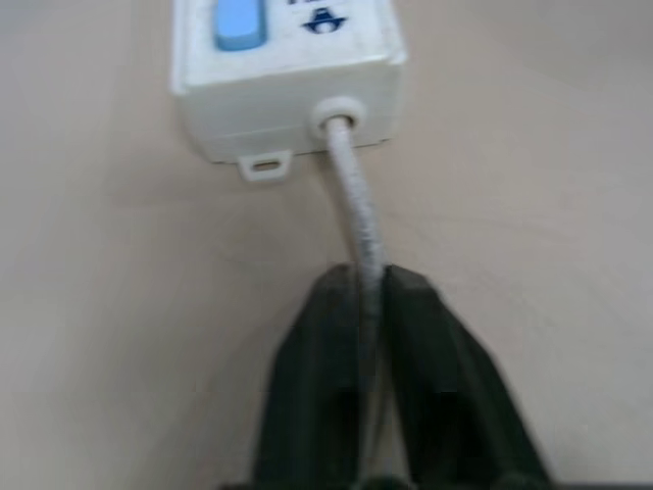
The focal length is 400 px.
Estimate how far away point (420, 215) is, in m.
0.118
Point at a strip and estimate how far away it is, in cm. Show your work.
Location: (287, 83)
Edge pixels: (170, 81), (401, 81)
Apparent span = 401 - 170 = 231 px
Physical span ≈ 6.0 cm
Distance from the camera = focal length * physical span / apparent span = 400 * 6.0 / 231 = 10.4 cm
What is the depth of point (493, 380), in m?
0.067
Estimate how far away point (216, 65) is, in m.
0.101
